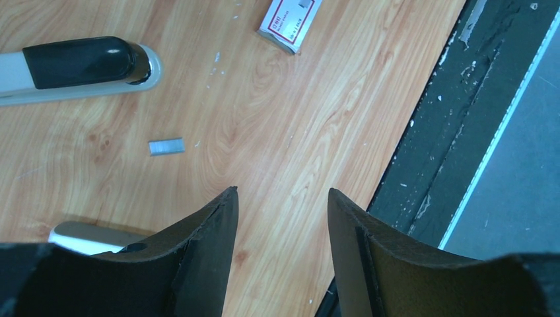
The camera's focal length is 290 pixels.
Which is the more faraway one, the point at (255, 159) or the point at (539, 215)? Reply in plain English. The point at (539, 215) sits farther back.
Pick the farther one: the point at (315, 293) or the point at (240, 59). Reply in plain English. The point at (315, 293) is farther.
The point at (240, 59) and the point at (255, 159): distance? Reply in plain English. About 94 mm apart.
Distance from the point at (197, 64) to the point at (245, 100)? Reply in plain English. roughly 52 mm
